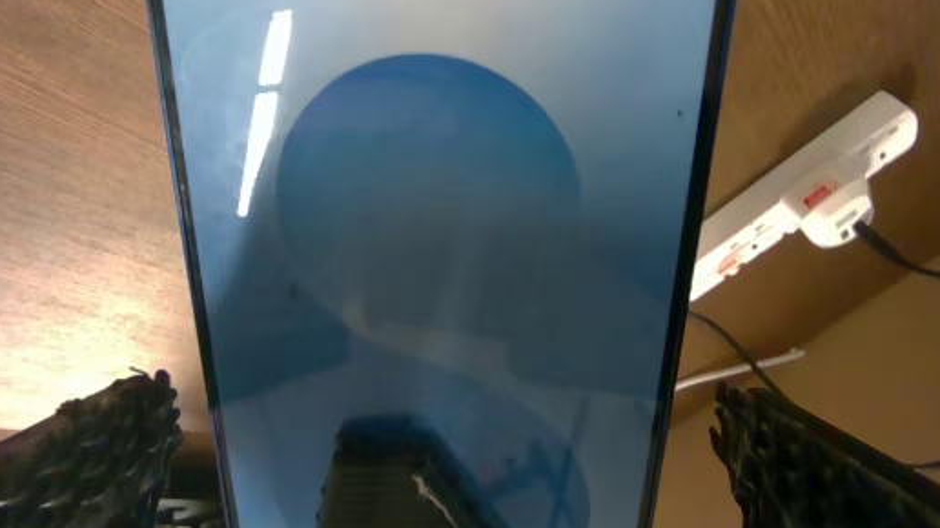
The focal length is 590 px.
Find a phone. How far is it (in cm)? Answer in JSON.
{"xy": [441, 37], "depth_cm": 7.4}
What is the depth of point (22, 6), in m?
0.202
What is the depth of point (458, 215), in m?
0.082
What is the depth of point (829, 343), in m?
0.740
